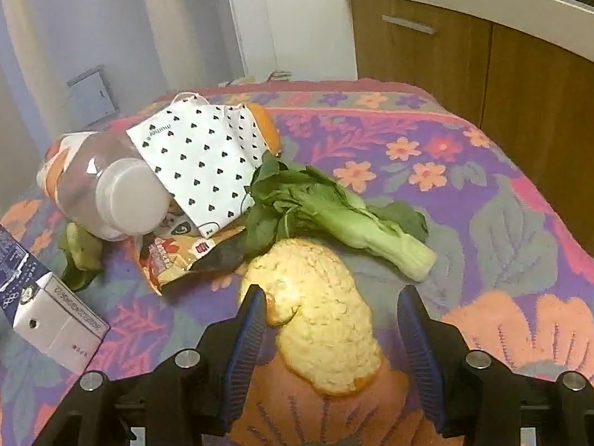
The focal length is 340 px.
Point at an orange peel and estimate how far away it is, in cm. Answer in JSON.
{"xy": [322, 329], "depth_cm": 13.4}
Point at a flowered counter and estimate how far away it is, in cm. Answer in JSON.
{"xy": [528, 209], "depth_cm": 18.0}
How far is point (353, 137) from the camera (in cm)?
25.9
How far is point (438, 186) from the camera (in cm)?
20.6
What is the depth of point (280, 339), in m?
0.135
